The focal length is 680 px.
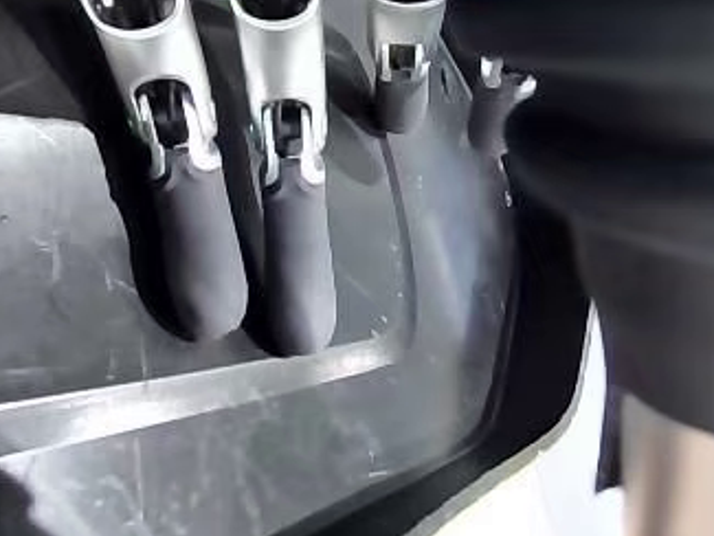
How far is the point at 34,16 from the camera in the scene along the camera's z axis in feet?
0.358

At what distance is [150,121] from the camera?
4.45 inches

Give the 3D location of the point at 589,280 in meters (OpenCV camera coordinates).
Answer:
(0.022, 0.001, 0.066)

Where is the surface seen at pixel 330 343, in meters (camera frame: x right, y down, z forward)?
(-0.006, 0.017, 0.149)

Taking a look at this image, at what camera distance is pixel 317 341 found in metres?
0.136

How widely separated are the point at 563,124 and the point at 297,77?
0.229ft

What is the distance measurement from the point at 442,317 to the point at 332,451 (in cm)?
6.2

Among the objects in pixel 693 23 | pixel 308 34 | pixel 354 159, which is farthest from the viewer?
pixel 354 159

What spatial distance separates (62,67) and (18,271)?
0.035 meters

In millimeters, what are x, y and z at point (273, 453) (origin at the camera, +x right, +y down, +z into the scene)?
(-17, 37, 135)

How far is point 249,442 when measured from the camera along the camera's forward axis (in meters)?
0.131

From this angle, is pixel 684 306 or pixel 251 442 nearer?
pixel 684 306

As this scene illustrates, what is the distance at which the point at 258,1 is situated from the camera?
0.358 ft

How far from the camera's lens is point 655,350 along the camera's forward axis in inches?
2.48

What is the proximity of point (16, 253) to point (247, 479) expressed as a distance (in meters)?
0.059

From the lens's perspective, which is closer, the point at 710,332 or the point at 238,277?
the point at 710,332

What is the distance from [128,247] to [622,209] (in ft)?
0.279

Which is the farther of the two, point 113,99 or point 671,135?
point 113,99

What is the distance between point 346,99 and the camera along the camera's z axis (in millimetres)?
171

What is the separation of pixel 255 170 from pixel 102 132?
0.031 meters

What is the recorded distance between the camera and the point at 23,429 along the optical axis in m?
0.099

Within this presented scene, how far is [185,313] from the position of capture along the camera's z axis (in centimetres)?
11.7

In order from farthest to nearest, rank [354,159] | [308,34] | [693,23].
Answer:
[354,159]
[308,34]
[693,23]
